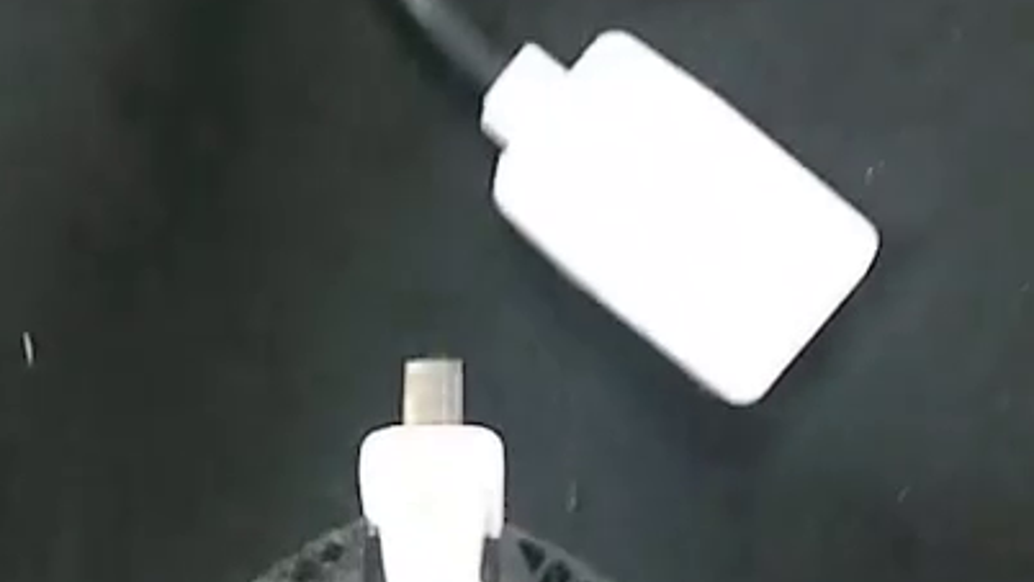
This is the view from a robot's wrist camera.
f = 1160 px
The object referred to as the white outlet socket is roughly 57 mm long.
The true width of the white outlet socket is 32 mm.
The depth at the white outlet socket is 158 mm.
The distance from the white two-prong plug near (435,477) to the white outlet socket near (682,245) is 54 mm.
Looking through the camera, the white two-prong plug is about 126 mm away.
